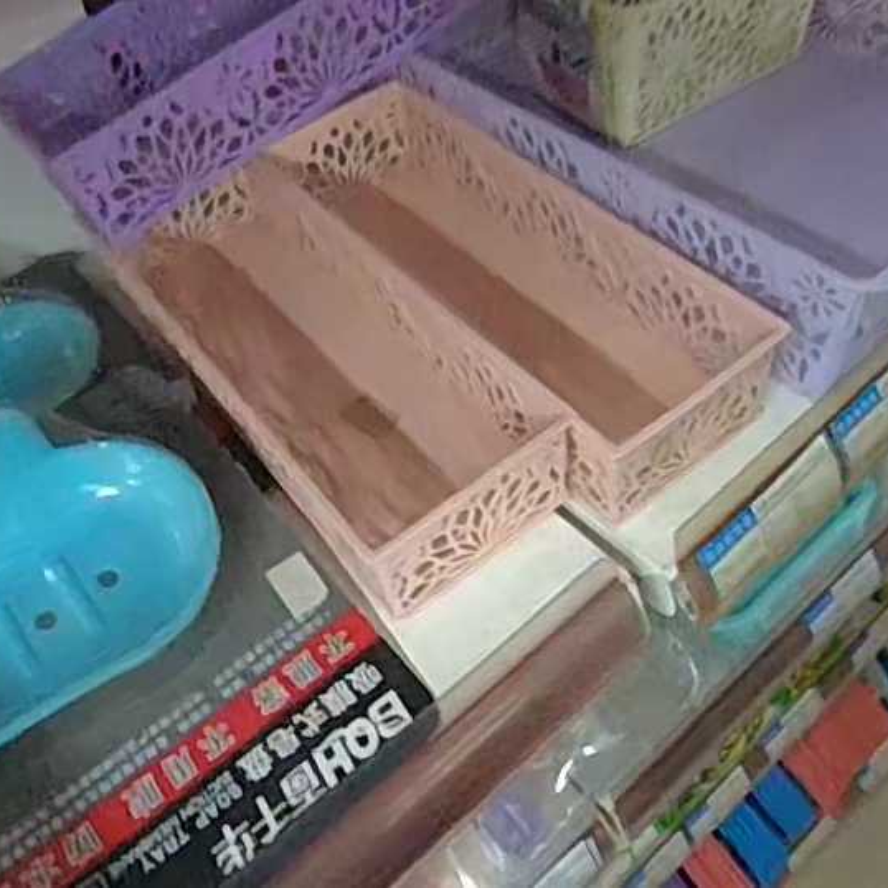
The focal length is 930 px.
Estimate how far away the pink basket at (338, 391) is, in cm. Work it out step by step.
Endpoints: (241, 178), (524, 532)
True span ≈ 19.5 cm
Span in pixels = √((524 - 241)² + (532 - 178)²) = 453 px
Distance = focal length · true span / span in pixels = 930 · 19.5 / 453 = 40.0 cm
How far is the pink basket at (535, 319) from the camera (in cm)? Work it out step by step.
Endpoints: (360, 95), (717, 448)
True span ≈ 22.5 cm
Span in pixels = √((717 - 360)² + (448 - 95)²) = 502 px
Distance = focal length · true span / span in pixels = 930 · 22.5 / 502 = 41.7 cm
